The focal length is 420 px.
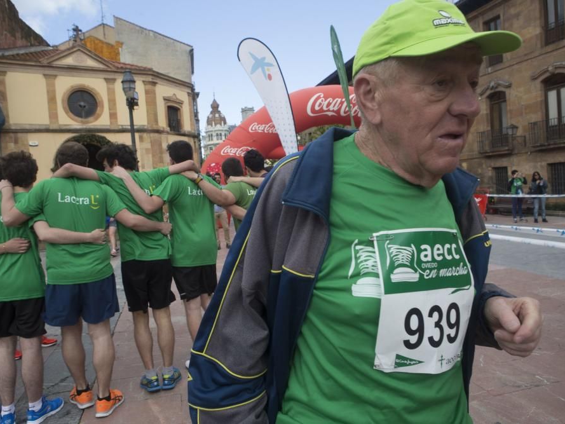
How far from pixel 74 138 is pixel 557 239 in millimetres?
22216

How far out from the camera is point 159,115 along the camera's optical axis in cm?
2463

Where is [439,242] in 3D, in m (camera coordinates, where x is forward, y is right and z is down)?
(1.24, 0.47, 0.09)

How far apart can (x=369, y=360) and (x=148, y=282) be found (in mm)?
2840

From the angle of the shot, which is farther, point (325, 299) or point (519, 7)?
point (519, 7)

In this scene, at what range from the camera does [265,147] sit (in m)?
10.6

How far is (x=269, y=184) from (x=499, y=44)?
77 cm

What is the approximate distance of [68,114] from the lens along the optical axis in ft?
75.4

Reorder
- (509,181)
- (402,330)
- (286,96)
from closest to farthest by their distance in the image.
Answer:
(402,330)
(286,96)
(509,181)

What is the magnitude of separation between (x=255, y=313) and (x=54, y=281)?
7.87 feet

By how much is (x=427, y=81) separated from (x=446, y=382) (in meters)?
0.87

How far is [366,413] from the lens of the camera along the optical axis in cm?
114

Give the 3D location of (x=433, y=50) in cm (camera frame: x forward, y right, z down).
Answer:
(105, 38, -40)

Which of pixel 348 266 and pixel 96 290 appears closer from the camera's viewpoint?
pixel 348 266

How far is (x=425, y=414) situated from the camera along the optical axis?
1.19 m

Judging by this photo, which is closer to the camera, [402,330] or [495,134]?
[402,330]

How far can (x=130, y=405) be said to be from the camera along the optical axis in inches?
129

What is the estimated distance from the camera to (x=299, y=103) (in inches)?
395

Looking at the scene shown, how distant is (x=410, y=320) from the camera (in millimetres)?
1163

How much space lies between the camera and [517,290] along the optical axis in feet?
18.1

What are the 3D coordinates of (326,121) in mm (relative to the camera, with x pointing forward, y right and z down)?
(10251, 1072, -2203)

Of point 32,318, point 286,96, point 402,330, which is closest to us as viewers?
point 402,330

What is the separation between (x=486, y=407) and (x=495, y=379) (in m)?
0.48
